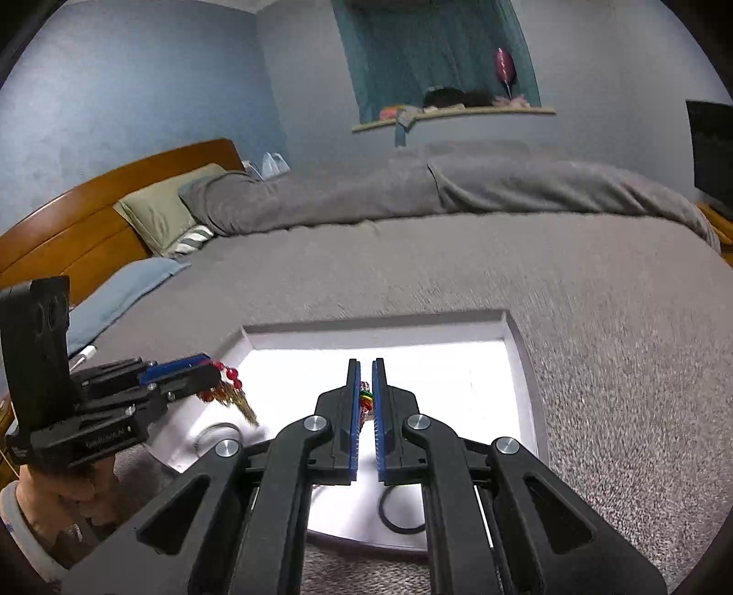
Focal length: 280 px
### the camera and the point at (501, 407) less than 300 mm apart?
Yes.

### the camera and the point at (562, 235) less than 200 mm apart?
No.

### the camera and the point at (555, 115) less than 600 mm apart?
No.

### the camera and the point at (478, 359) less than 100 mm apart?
No.

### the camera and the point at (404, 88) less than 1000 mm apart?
No.

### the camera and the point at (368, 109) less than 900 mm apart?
No.

